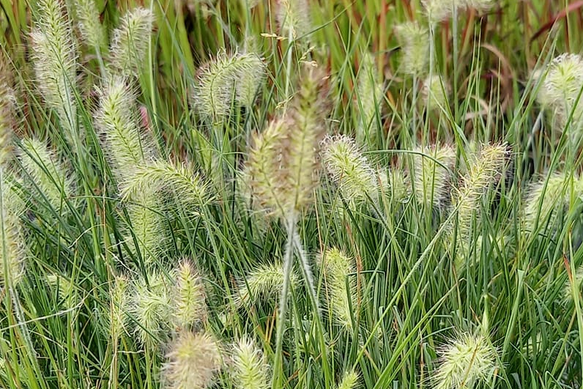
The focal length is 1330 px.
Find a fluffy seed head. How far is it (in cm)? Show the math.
Location: (288, 152)
Endpoints: (267, 218), (318, 65)
Span in the image = √((318 - 267)² + (218 - 65)²) = 161 px
Actual span ≈ 9.2 cm
Depth = focal length · actual span / span in the image = 1330 · 9.2 / 161 = 76.0 cm
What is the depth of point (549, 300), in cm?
104.3
